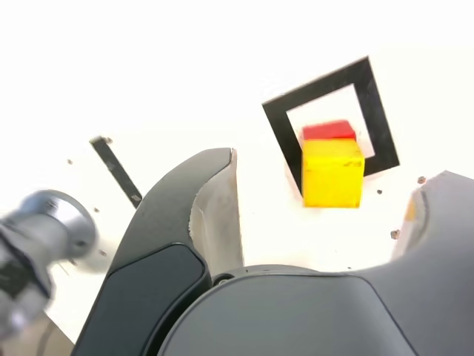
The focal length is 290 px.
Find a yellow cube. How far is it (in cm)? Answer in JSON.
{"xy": [333, 162], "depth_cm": 19.8}
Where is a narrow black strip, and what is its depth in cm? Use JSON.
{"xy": [99, 144], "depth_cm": 31.8}
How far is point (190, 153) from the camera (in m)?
0.303
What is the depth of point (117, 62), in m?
0.276
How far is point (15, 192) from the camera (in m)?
0.372
